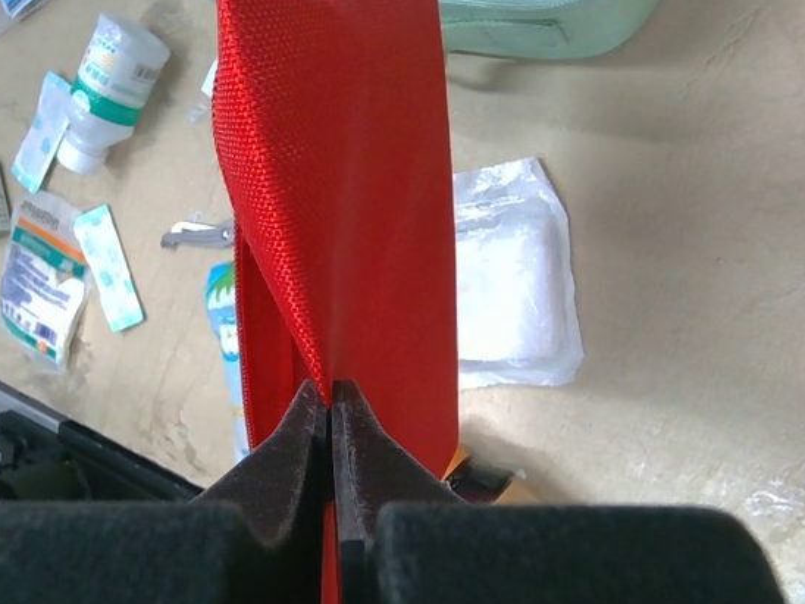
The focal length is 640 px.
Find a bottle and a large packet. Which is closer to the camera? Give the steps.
Bottle: pixel (128, 55), depth ≈ 38.1 cm
Large packet: pixel (46, 287), depth ≈ 49.3 cm
Depths: 38.1 < 49.3
Answer: bottle
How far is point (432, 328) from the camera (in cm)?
18.2
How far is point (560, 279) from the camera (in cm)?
30.4
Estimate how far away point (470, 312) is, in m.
0.317
